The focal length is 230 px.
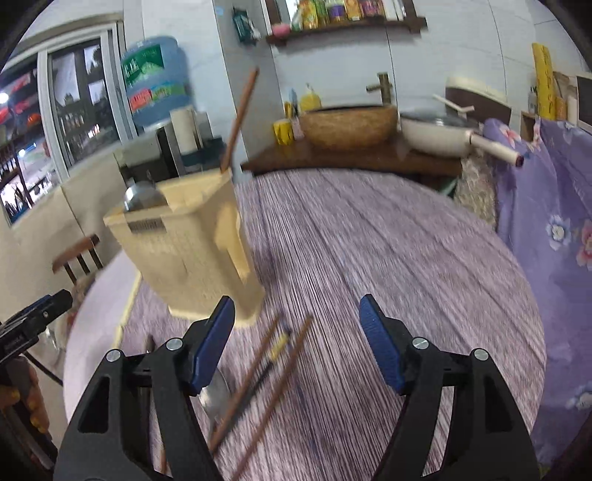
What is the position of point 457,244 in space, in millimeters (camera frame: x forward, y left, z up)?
(278, -242, -8)

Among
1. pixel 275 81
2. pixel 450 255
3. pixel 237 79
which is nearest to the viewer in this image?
pixel 450 255

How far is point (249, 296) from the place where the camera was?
0.777ft

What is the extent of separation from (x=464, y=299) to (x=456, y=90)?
2.719 feet

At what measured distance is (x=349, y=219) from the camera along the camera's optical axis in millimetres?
380

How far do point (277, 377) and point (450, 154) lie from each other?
711 millimetres

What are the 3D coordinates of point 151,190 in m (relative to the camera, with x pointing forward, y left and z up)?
(0.184, 0.139, 0.047)

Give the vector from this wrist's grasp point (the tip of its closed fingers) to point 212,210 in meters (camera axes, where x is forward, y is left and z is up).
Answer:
(0.039, 0.066, 0.059)

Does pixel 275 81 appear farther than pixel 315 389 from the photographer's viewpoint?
Yes

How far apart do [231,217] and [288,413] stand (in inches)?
7.23

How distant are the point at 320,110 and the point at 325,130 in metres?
0.28

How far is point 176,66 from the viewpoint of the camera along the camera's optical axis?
0.63 meters

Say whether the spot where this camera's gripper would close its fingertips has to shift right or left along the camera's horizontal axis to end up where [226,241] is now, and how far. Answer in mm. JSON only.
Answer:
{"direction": "left", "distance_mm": 62}

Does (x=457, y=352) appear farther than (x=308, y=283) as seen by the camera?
No

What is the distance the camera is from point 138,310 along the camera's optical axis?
0.28 metres

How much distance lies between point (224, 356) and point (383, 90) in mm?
1053

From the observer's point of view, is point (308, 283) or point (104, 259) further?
point (104, 259)

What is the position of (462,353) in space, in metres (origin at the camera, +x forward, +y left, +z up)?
(0.157, -0.163, -0.112)

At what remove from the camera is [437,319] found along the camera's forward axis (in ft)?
0.65

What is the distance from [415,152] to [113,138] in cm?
127.5

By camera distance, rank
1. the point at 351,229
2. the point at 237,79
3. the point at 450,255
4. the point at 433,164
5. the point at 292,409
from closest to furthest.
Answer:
the point at 292,409 < the point at 450,255 < the point at 351,229 < the point at 433,164 < the point at 237,79

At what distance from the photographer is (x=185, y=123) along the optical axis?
648mm

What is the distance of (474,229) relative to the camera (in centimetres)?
29.5

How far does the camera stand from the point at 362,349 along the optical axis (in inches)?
7.67

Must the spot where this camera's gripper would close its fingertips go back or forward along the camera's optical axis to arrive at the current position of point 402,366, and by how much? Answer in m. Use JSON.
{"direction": "back", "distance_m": 0.066}

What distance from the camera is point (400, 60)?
0.71m

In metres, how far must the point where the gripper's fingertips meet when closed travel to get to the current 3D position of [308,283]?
0.15
